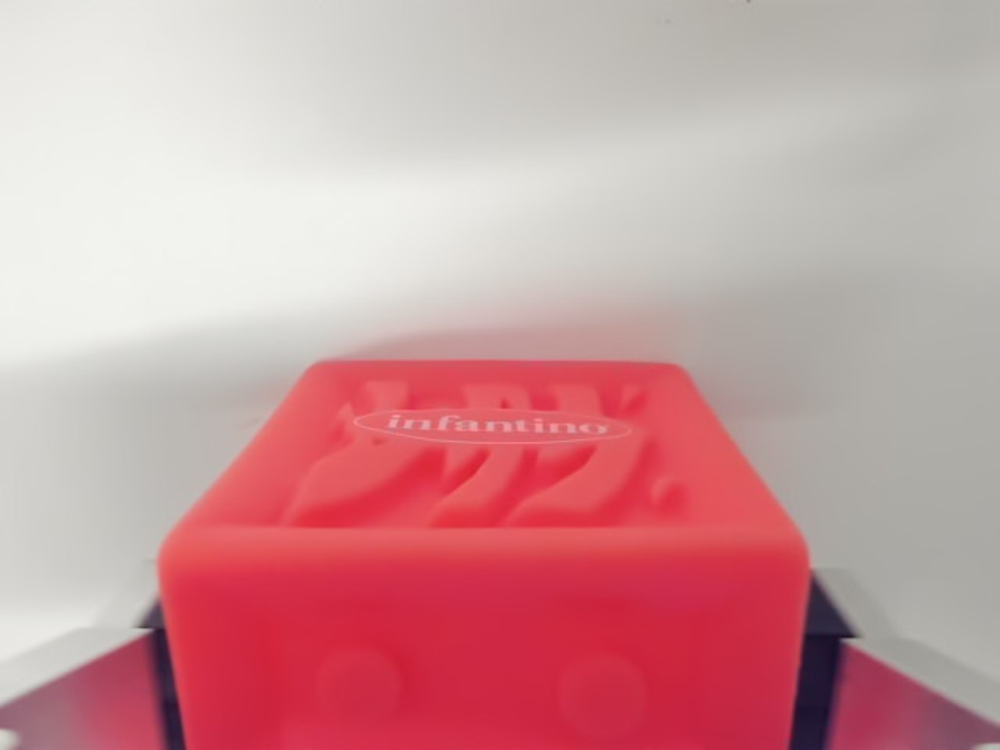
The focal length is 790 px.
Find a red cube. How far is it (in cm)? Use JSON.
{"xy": [453, 555], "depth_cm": 7.0}
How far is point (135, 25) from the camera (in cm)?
10.0
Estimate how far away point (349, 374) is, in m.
0.107
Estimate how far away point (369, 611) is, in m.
0.070
